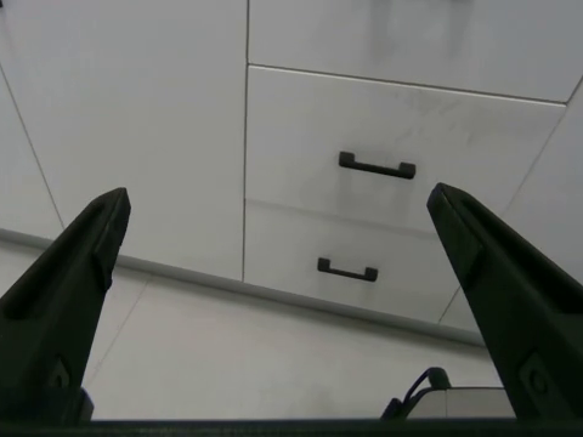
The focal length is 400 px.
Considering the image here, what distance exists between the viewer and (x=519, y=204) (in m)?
0.573

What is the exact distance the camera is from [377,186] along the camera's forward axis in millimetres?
592

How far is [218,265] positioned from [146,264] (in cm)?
20.8

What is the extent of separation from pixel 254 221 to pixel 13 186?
0.495 m

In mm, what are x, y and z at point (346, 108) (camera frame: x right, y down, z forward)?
(70, -142, 527)

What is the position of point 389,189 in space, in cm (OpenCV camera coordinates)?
(13.9, -4.1, 59.3)

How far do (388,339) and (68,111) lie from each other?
730 mm

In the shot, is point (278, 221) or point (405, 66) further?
point (278, 221)

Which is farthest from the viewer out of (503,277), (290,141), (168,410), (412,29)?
(168,410)

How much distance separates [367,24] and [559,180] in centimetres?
31.7

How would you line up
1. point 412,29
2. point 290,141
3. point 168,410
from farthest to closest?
point 168,410 → point 290,141 → point 412,29

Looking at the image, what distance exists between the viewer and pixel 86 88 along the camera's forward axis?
575 millimetres

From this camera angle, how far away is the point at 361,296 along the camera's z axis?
2.457ft

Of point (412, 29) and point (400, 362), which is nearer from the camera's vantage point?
point (412, 29)

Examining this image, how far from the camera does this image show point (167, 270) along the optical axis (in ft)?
2.830

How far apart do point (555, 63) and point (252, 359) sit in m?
0.652

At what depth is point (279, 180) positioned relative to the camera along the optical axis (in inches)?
24.24

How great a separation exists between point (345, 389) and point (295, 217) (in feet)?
1.138

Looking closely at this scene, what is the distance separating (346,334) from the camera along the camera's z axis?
83.0cm

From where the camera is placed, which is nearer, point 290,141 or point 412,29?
point 412,29

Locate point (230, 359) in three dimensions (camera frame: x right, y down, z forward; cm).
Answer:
(-12.1, 27.7, 76.6)

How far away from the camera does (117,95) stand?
575 millimetres

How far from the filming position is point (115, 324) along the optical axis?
79.1 centimetres
